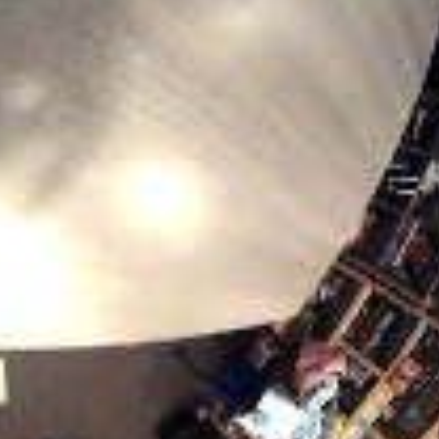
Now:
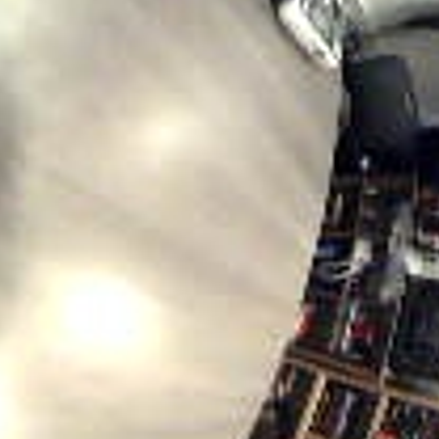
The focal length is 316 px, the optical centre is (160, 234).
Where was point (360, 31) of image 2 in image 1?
out of view
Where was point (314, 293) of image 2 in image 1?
[378, 204]
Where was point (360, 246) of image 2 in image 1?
[434, 167]
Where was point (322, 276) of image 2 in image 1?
[390, 189]
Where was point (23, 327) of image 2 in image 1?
[153, 84]
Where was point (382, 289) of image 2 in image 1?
out of view
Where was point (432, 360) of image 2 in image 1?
out of view
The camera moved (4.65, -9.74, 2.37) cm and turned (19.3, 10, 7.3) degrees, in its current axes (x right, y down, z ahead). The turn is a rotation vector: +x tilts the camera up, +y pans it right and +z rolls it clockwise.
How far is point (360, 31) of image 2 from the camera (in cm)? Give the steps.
In image 1: out of view, so can't triangulate
Depth by eye ≈ 152.9 cm
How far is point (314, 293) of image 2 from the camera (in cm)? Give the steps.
In image 1: (378, 204)
Lens distortion: too large to triangulate
Depth by eye ≈ 189.4 cm
